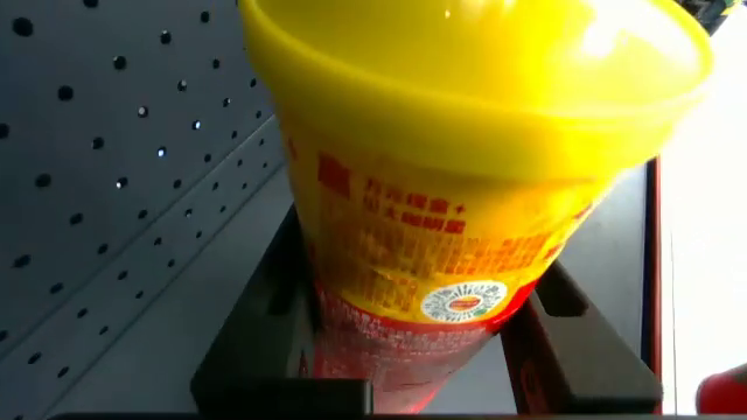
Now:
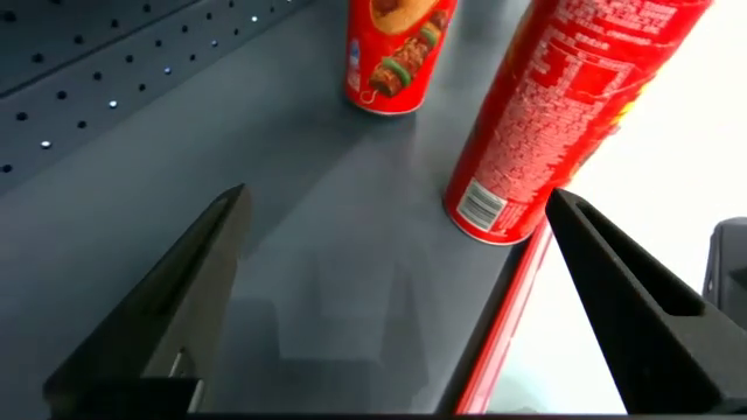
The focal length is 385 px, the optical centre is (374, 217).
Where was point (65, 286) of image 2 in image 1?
out of view
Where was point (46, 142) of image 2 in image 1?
out of view
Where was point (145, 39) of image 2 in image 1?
[50, 311]
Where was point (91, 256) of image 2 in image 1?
out of view
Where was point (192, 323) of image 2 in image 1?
on the gripper
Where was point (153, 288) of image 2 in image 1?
on the gripper
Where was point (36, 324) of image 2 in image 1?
out of view
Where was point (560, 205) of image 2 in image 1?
on the gripper
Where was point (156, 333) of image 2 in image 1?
on the gripper
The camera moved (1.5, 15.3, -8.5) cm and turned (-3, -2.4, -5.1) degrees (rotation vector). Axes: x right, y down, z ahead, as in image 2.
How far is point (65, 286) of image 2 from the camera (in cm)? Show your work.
Same point in image 1: out of view, so can't triangulate
Estimated depth ≈ 21.4 cm
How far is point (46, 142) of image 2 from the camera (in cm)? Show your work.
Same point in image 1: out of view, so can't triangulate
Estimated depth ≈ 25.3 cm
